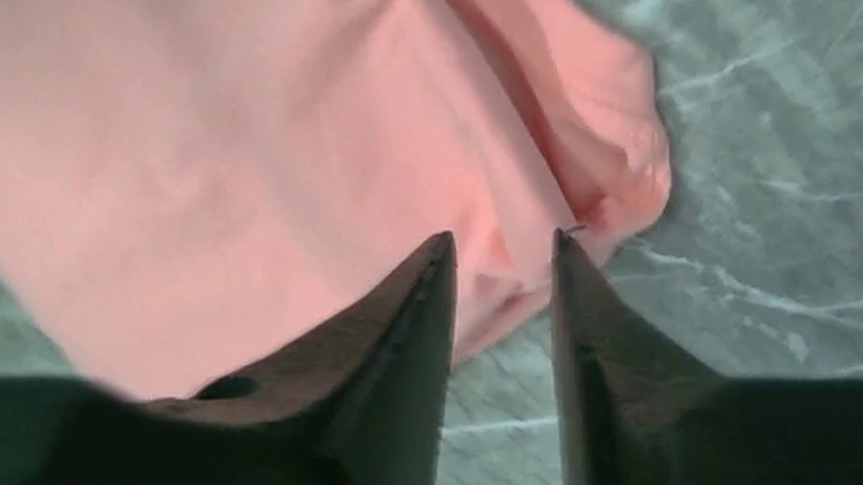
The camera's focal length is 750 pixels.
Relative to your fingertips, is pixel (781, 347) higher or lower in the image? Lower
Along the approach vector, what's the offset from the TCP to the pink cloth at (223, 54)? 10.0 cm
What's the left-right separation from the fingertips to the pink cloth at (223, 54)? Left by 9.5 cm
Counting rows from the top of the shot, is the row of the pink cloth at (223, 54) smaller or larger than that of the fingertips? Smaller
